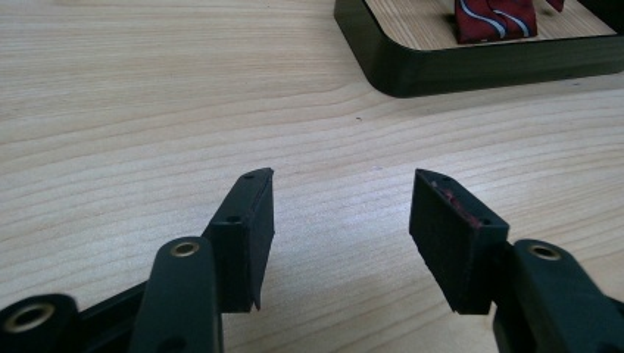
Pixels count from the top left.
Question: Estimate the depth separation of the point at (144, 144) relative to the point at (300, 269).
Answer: 2.1cm

